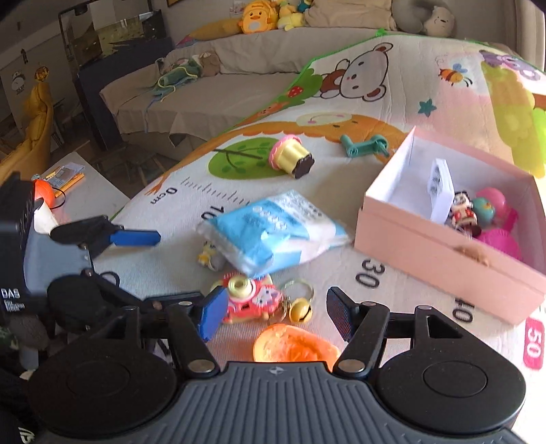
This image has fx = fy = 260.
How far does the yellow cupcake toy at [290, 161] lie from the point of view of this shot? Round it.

32 centimetres

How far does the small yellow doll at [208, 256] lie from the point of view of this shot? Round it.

24 centimetres

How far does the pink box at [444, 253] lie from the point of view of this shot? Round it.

17 centimetres

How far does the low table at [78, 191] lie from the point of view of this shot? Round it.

69 centimetres

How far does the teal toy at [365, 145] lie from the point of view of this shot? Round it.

36 centimetres

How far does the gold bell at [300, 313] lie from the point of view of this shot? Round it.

19 centimetres

